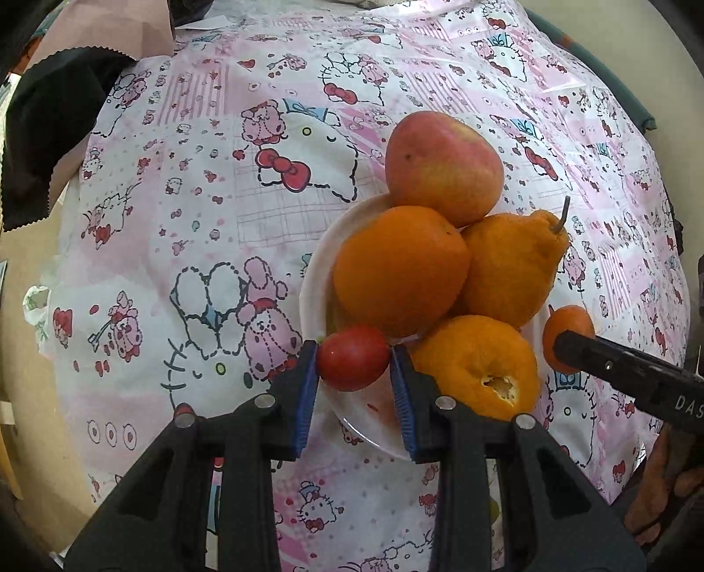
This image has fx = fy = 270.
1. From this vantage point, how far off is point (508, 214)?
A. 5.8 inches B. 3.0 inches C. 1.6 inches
A
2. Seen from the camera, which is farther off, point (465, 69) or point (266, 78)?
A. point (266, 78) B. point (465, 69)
B
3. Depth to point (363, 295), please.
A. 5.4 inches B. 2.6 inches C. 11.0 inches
A
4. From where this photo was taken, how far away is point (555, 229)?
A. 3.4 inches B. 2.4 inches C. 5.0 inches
C
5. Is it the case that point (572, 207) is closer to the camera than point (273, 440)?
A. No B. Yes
A
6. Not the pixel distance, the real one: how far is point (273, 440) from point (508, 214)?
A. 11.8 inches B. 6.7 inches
B
